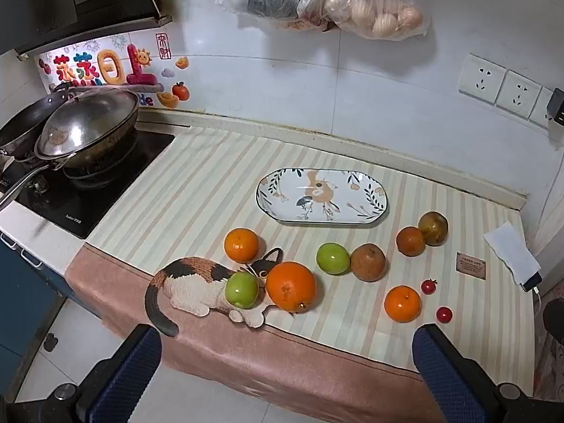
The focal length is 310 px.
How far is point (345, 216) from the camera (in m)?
0.623
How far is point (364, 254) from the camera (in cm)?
50.4
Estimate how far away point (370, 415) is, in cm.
41.8
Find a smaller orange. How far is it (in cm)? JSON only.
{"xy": [401, 304], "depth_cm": 46.4}
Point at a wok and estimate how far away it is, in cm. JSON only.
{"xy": [89, 123], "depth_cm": 59.8}
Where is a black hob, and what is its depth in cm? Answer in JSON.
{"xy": [73, 206], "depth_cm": 66.4}
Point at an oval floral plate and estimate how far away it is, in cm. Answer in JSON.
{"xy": [301, 195], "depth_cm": 65.9}
